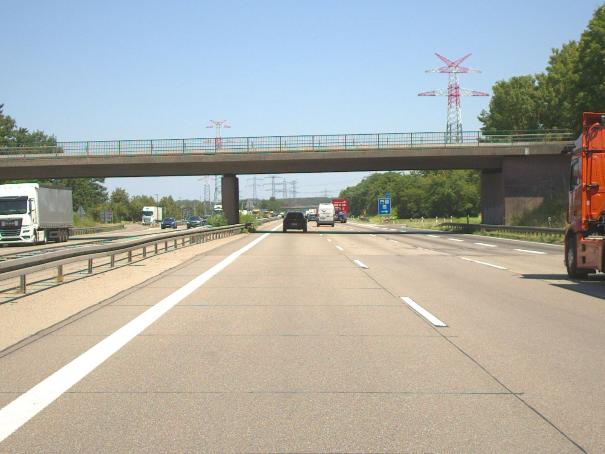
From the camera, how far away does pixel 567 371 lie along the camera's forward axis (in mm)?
12467

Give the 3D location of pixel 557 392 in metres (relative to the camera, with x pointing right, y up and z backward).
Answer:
(2.18, -1.41, -11.06)

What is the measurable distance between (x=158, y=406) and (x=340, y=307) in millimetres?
10460

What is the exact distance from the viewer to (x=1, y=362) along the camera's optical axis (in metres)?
13.1

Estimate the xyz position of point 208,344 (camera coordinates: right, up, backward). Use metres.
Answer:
(-1.06, -1.33, -14.77)

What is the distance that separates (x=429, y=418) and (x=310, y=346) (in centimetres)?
492

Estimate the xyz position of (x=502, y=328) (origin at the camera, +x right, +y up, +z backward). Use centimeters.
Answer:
(264, -134, -1708)

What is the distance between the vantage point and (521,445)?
28.2 ft

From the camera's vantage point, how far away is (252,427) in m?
9.23

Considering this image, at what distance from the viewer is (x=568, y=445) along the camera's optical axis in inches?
336

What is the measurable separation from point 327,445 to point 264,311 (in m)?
11.3

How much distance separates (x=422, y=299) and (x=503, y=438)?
13.8 metres

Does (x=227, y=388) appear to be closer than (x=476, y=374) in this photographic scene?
Yes

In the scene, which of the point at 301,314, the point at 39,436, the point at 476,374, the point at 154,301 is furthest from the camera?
the point at 154,301

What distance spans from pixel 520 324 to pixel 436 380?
627 cm

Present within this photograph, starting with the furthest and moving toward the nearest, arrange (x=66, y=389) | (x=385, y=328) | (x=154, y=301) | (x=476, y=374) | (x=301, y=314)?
(x=154, y=301), (x=301, y=314), (x=385, y=328), (x=476, y=374), (x=66, y=389)

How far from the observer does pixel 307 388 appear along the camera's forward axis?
11.1 m

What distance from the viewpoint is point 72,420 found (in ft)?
31.0

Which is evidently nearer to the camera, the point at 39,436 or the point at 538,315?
the point at 39,436

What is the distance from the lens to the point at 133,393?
10.9m

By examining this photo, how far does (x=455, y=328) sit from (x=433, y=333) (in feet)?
2.94

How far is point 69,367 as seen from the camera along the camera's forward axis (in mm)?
12725

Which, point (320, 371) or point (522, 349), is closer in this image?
point (320, 371)
